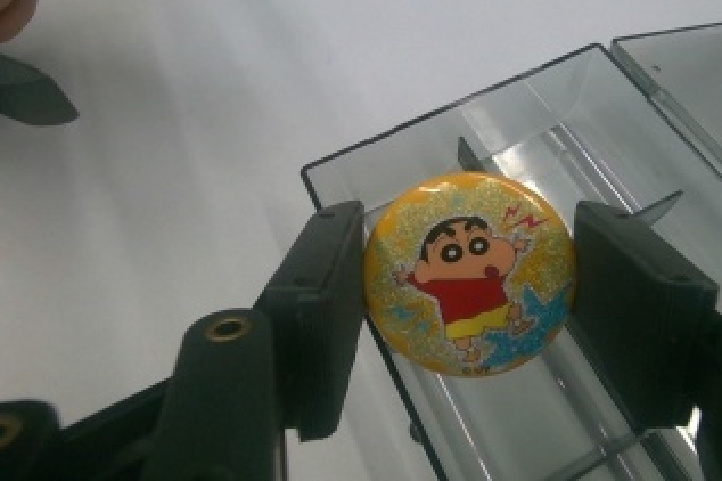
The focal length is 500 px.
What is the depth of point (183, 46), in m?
0.263
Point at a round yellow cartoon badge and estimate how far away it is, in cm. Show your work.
Location: (468, 258)
Opposite edges: (365, 274), (575, 274)
Span in the image = 575 − 365 = 210 px
Real span ≈ 3.7 cm
Depth = focal length × real span / span in the image = 500 × 3.7 / 210 = 8.8 cm
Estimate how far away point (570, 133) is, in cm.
22.3
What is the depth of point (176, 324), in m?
0.191
